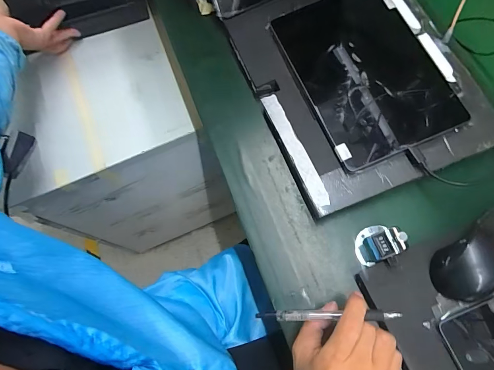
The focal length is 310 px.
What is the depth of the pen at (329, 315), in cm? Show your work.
Edges: (255, 315), (402, 315)
True size across the view ~ 15.0 cm
Apparent size = 402 - 255 = 147 px
Depth = focal length * true size / apparent size = 310 * 15.0 / 147 = 31.6 cm
